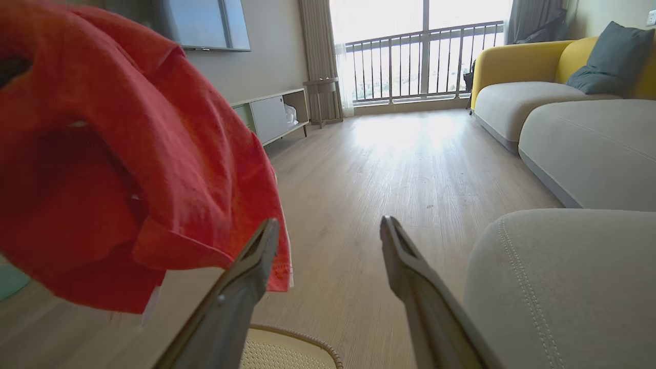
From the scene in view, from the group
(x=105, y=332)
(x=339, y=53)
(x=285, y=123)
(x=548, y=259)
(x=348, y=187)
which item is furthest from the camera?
(x=339, y=53)

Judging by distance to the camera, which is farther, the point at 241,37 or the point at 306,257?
the point at 241,37

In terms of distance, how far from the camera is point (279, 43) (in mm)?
2687

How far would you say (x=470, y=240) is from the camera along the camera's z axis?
2.885ft

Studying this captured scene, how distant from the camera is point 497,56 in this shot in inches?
82.91

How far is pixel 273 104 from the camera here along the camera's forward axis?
2.027m

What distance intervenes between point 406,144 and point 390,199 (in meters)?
0.911

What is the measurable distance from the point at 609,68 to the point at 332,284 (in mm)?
1698

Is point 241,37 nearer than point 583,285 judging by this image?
No

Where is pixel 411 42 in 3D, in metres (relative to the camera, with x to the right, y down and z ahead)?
(1.034, -1.730, 3.080)

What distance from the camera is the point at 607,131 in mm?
735

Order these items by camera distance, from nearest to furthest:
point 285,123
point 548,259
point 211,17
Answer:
point 548,259
point 211,17
point 285,123

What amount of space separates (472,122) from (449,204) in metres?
1.555

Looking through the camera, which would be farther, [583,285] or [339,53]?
[339,53]

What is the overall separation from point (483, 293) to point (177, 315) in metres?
0.813

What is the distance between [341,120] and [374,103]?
1.717ft

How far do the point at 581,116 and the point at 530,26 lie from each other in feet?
7.425

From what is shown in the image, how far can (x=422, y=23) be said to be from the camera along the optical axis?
2957mm

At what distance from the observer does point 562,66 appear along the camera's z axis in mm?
1810

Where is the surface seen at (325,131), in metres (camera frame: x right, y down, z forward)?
(-0.024, -0.577, 2.804)

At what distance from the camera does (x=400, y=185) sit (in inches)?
52.74

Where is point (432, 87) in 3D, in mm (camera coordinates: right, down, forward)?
(1340, -1226, 3208)

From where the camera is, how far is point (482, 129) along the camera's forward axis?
6.758 feet
